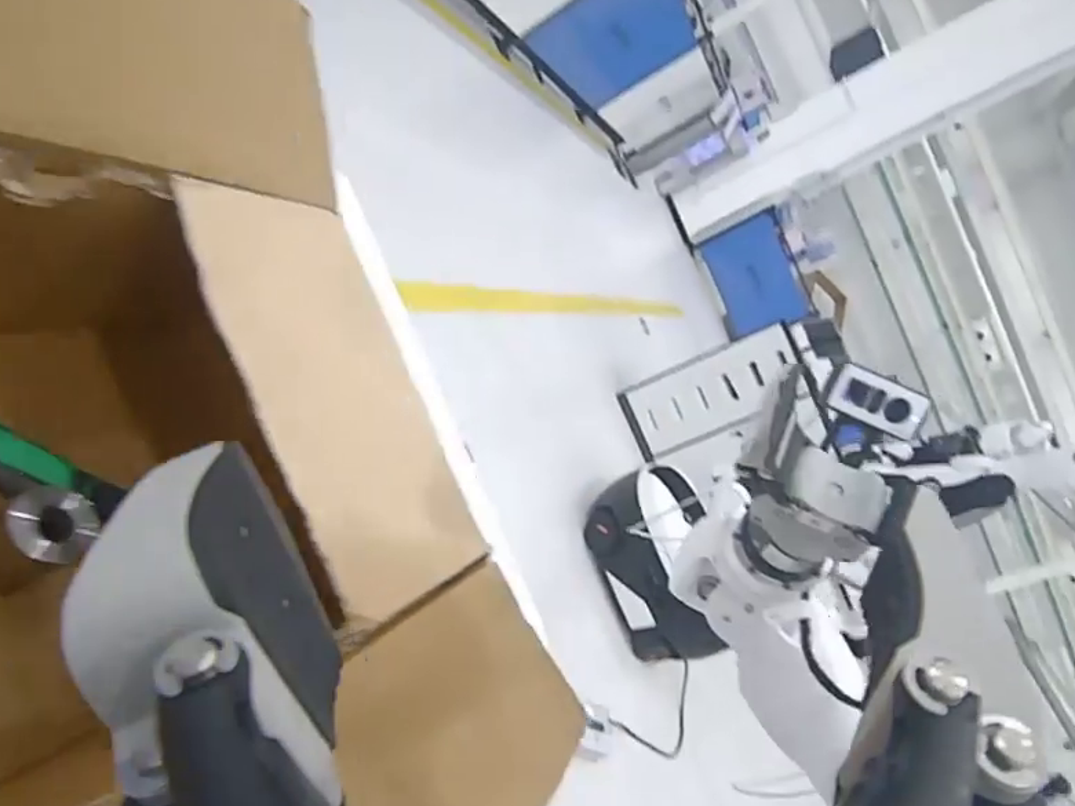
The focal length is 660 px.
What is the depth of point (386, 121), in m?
2.250
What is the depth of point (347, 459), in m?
0.341
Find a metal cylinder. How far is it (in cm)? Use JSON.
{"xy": [40, 531], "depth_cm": 29.1}
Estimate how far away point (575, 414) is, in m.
2.868
